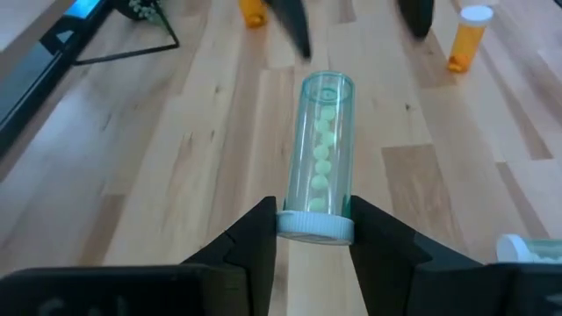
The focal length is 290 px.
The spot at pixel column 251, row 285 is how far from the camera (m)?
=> 0.065 m.
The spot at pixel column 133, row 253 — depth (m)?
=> 0.261 m.
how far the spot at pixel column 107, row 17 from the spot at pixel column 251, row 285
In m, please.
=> 0.710 m.
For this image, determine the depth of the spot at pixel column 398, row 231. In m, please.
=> 0.075 m.
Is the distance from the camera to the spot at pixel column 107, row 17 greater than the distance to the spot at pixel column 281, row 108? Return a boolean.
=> True
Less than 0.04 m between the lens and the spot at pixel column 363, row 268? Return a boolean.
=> False
